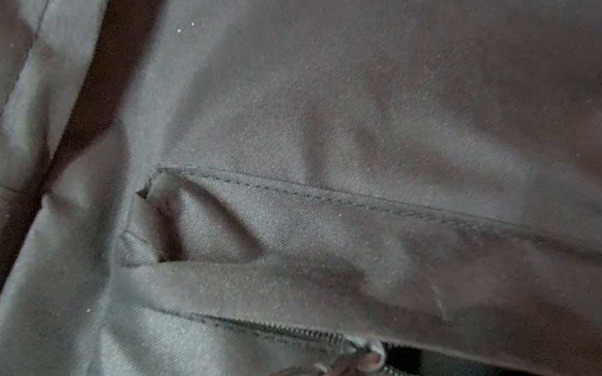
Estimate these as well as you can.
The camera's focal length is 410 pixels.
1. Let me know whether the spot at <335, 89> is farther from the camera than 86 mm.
yes
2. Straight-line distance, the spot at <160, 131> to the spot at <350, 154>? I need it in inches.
My estimate is 2.7 in.
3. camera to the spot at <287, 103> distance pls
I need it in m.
0.142 m from the camera.
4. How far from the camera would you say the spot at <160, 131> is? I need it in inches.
I'd estimate 5.6 in.
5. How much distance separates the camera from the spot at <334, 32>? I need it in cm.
About 15.2 cm.
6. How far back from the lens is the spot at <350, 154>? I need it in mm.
The spot at <350, 154> sits about 138 mm away.
